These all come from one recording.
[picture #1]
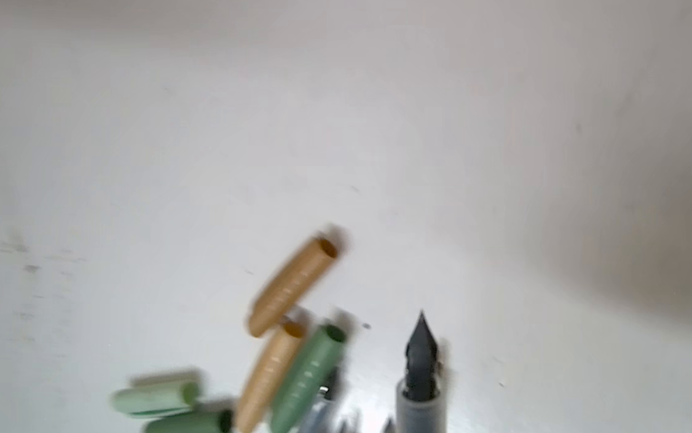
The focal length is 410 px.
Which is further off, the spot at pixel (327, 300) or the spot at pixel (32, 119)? The spot at pixel (32, 119)
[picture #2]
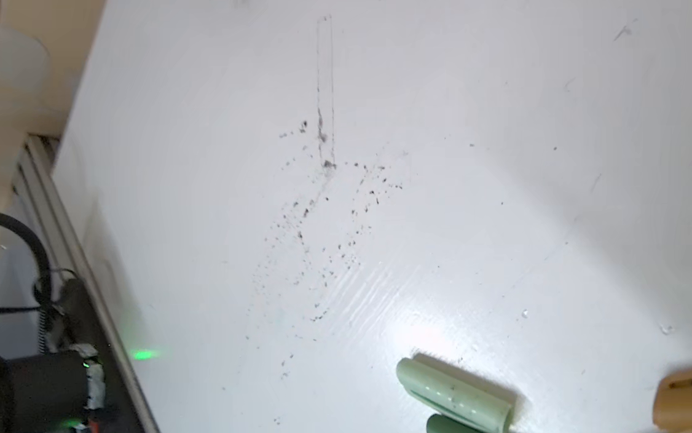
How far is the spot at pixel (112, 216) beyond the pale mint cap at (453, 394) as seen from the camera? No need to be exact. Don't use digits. Twenty-six centimetres
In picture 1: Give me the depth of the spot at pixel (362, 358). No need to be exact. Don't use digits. Nineteen centimetres
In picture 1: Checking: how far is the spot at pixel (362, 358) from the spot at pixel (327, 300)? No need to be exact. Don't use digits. Three centimetres
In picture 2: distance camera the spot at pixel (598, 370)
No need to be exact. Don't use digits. Fifteen centimetres
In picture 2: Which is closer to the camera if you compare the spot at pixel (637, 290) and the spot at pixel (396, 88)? The spot at pixel (637, 290)
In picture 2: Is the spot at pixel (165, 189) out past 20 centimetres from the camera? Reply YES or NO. YES
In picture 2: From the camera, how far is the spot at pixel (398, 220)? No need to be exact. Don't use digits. Twenty-two centimetres
